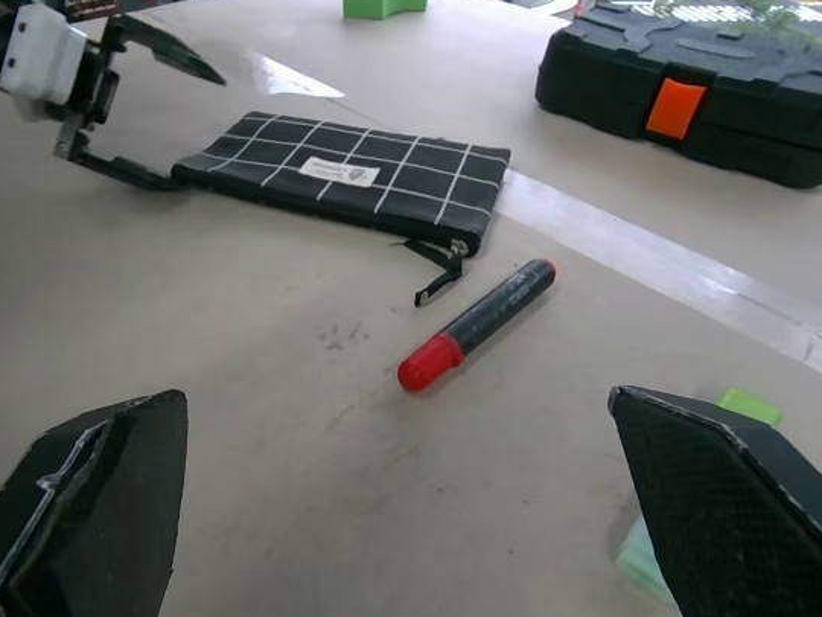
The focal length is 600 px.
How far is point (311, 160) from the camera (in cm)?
40.3
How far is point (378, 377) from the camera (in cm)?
27.7
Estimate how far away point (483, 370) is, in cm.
27.9
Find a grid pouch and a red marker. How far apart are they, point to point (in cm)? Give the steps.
Grid pouch: at (425, 191), depth ~ 37.2 cm
Red marker: at (443, 352), depth ~ 27.3 cm
Difference across the image ~ 9.9 cm
Depth difference = 37.2 - 27.3 = 9.9 cm
Distance = sqrt(difference across the image**2 + depth difference**2) = sqrt(9.9**2 + 9.9**2) = 14.0 cm
